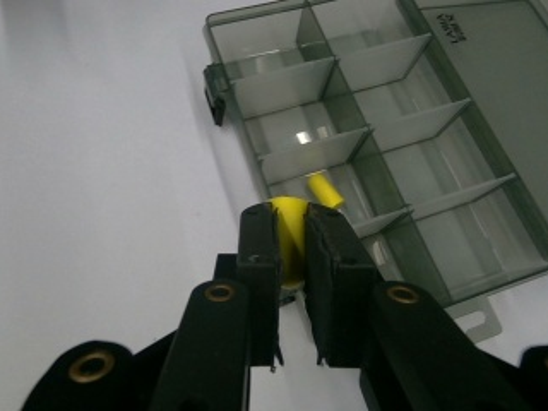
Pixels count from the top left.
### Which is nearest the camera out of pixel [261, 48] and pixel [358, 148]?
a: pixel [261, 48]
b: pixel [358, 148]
b: pixel [358, 148]

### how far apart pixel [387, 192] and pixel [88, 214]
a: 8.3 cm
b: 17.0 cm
b: 17.0 cm

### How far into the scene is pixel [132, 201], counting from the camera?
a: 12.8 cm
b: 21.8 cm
b: 21.8 cm

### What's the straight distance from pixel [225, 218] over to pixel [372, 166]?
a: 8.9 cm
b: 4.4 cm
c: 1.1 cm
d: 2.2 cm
a: 8.9 cm

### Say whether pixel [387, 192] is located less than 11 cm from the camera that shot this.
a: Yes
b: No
b: No

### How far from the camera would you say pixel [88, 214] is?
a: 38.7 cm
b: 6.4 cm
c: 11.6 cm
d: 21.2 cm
d: 21.2 cm

